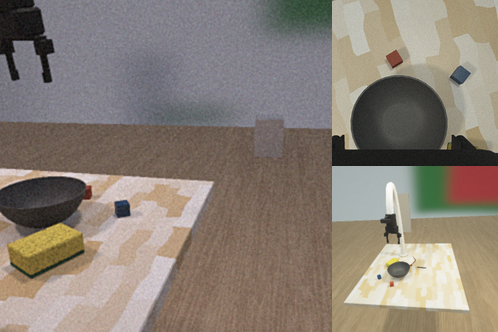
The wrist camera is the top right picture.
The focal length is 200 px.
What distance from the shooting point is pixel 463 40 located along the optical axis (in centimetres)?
43.1

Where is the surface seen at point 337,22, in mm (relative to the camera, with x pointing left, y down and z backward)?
(162, -125, -420)

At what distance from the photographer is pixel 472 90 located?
0.422 m

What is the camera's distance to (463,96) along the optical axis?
0.420 meters

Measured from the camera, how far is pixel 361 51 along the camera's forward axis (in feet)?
1.368

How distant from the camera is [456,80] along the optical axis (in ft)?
1.331

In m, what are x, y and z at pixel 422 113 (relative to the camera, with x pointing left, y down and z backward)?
(-0.014, 0.062, -0.404)

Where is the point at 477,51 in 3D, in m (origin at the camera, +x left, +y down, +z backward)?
(-0.131, -0.065, -0.430)

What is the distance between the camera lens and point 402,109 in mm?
407

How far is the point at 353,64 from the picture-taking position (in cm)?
41.4

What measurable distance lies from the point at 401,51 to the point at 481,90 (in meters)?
0.186

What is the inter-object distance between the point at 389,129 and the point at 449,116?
129mm

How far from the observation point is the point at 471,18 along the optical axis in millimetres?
436

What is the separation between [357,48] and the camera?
0.417 metres
